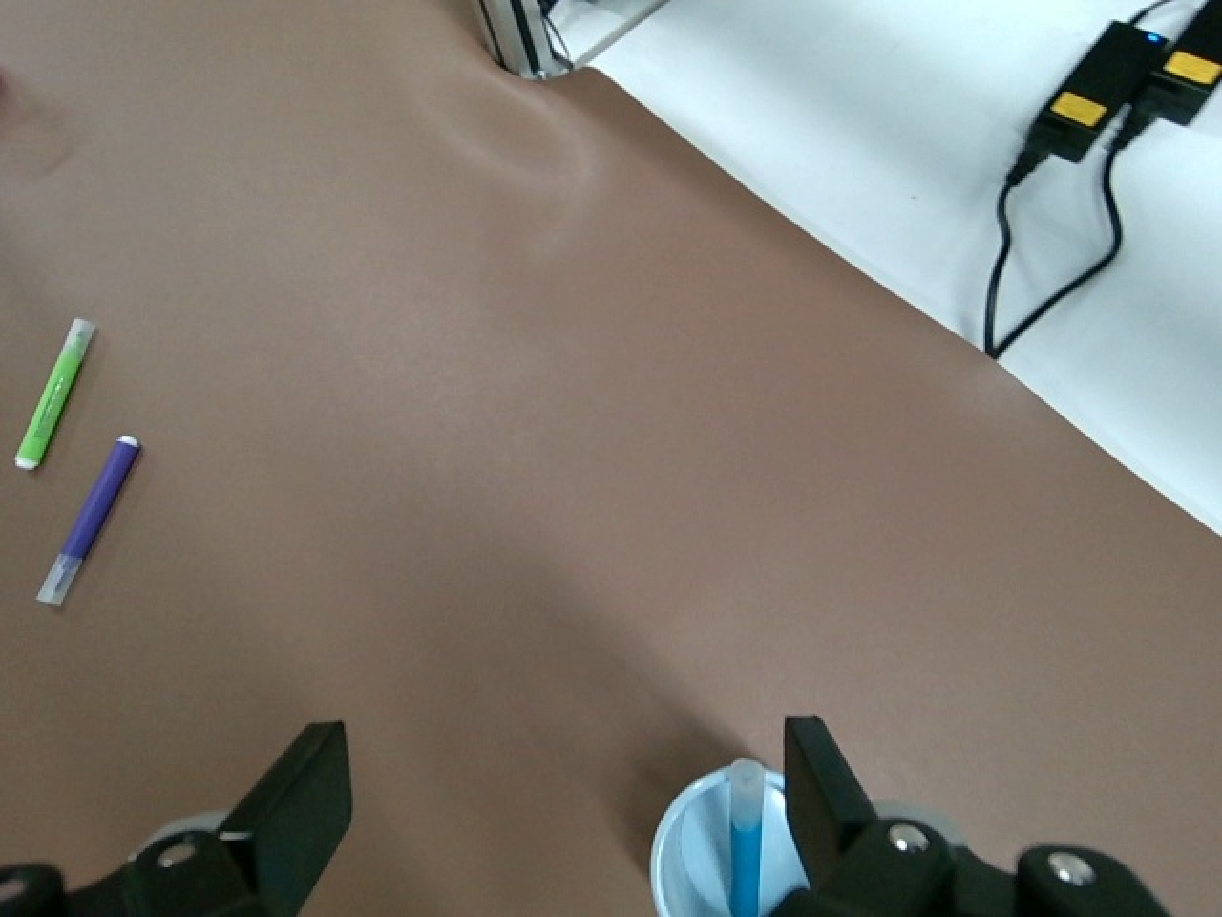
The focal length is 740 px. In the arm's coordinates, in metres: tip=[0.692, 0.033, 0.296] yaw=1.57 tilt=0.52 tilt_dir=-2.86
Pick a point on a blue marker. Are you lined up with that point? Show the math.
Blue marker: at (745, 772)
Where the gripper would land: (674, 746)
Offset right in the image ≈ 0.039 m
Offset up in the image ≈ -0.013 m
Image right, in the arm's axes = (cos(yaw), sin(yaw)) = (cos(1.57), sin(1.57)) = (0.001, 1.000)
Image up, in the arm's axes = (-sin(yaw), cos(yaw)) = (-1.000, 0.001)
Move = offset right * image right + offset up * image up = 0.039 * (0.001, 1.000) + (-0.013) * (-1.000, 0.001) = (0.013, 0.039) m
Goal = tip + move = (0.692, 0.033) + (0.013, 0.039) = (0.705, 0.072) m
Length of the move = sqrt(0.013^2 + 0.039^2) = 0.041 m
Lined up (within 0.02 m)? 0.041 >= 0.02, so no
